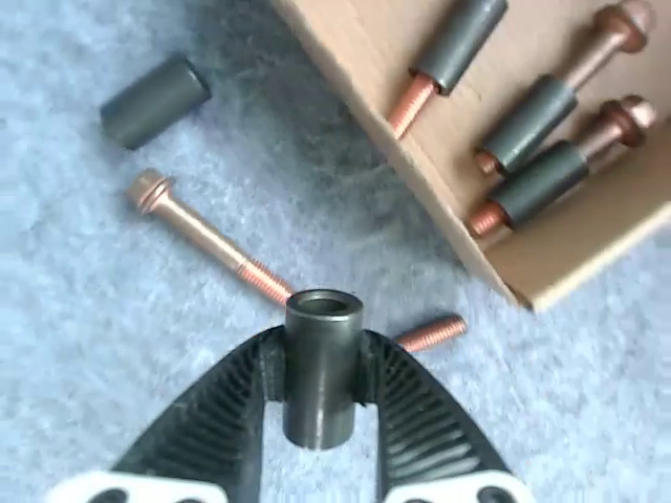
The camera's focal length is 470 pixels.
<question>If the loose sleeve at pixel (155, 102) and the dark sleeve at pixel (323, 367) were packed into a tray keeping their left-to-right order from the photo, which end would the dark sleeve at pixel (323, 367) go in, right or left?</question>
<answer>right</answer>
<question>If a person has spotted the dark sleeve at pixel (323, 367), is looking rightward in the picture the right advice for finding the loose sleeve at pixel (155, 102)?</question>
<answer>no</answer>
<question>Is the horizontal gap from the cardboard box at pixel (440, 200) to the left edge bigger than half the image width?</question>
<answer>yes</answer>
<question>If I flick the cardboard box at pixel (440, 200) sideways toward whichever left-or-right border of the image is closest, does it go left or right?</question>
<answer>right</answer>
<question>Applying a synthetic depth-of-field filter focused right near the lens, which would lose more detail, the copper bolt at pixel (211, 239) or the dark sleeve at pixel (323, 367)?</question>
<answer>the copper bolt</answer>
